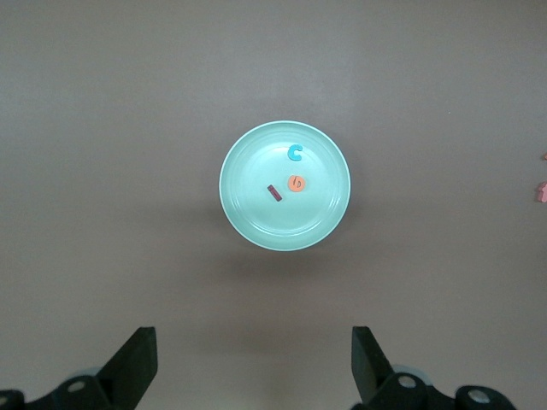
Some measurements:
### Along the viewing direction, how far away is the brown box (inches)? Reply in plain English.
I can't answer that: there isn't a brown box in the photo.

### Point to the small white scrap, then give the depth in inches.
This image doesn't seem to have a small white scrap in it.

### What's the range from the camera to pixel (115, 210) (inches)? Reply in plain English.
The estimated depth of pixel (115, 210) from the camera is 20.9 inches.

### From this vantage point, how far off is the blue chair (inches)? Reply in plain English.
I can't answer that: there isn't a blue chair in the photo.

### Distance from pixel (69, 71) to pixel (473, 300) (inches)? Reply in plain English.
In the real scene, pixel (473, 300) and pixel (69, 71) are separated by 29.2 inches, point to point.

